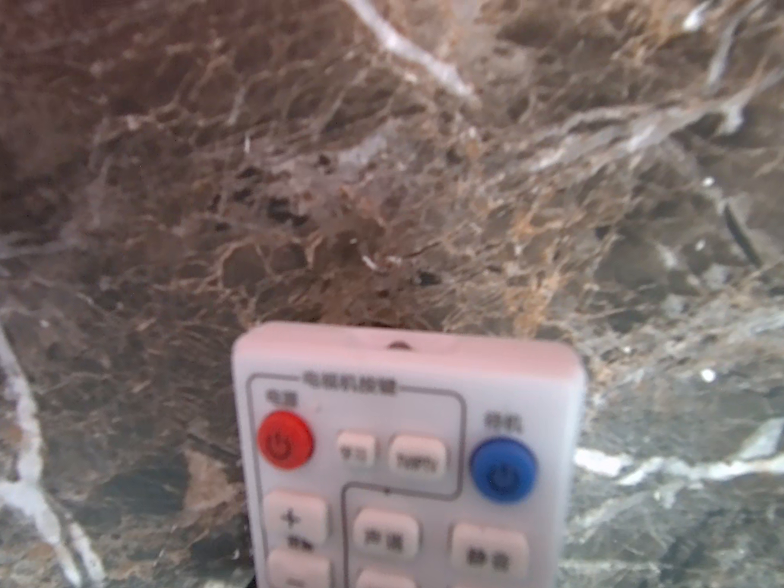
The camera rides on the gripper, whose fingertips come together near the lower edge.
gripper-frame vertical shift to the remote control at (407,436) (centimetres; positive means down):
-5
